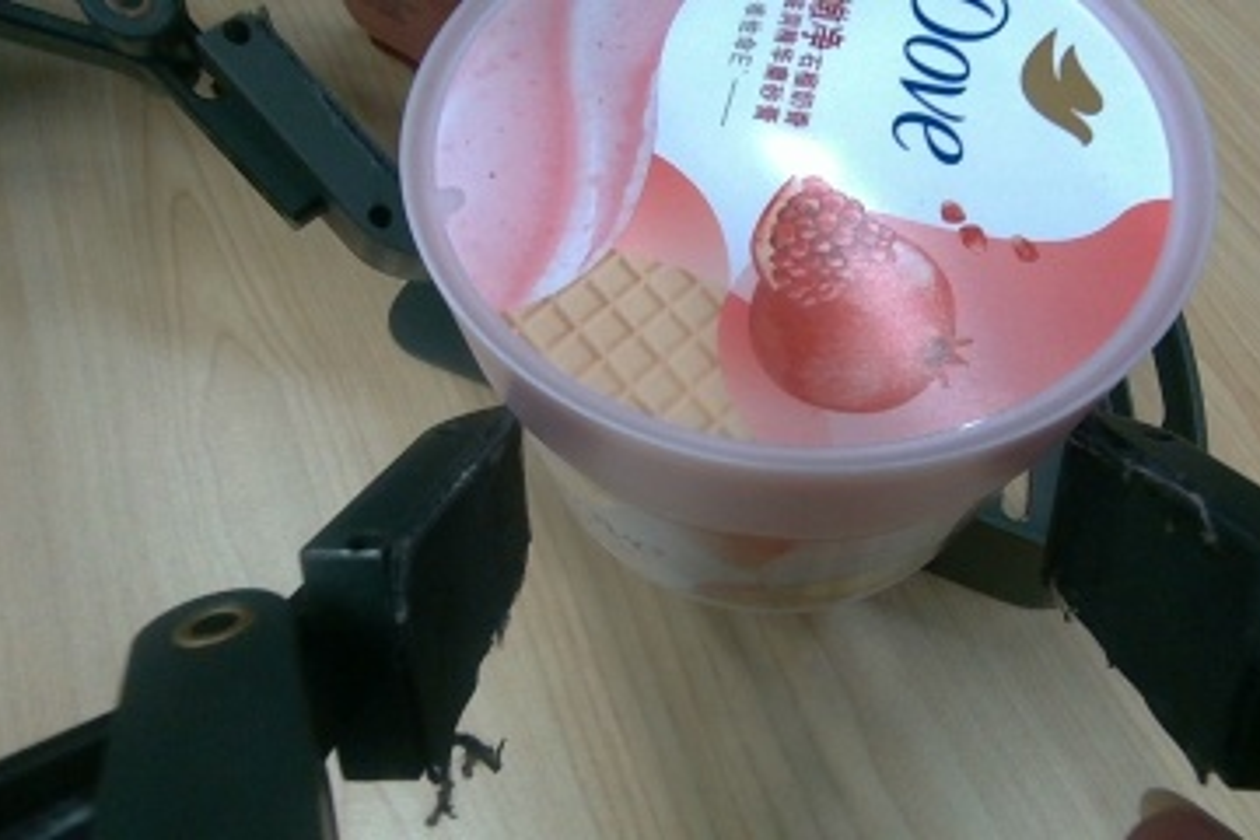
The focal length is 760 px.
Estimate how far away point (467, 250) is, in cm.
8.4
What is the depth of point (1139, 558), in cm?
7.9
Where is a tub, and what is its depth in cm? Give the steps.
Pixel: (796, 264)
Opposite edges: (449, 304), (1184, 304)
Apparent span = 1184 − 449 = 735 px
Actual span ≈ 6.8 cm
Depth = focal length × actual span / apparent span = 760 × 6.8 / 735 = 7.0 cm
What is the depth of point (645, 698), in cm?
18.7
